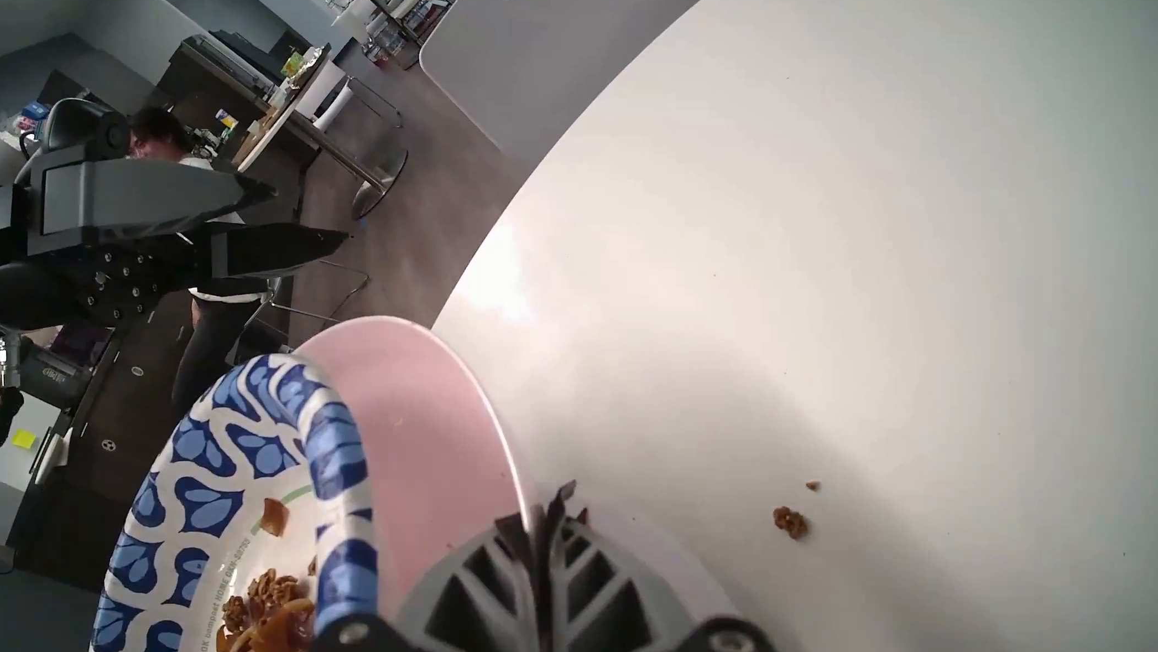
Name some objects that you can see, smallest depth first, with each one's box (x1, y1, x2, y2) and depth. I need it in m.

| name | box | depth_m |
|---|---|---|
| brown granola piece | [773, 506, 810, 540] | 0.177 |
| brown granola piece | [259, 498, 289, 537] | 0.191 |

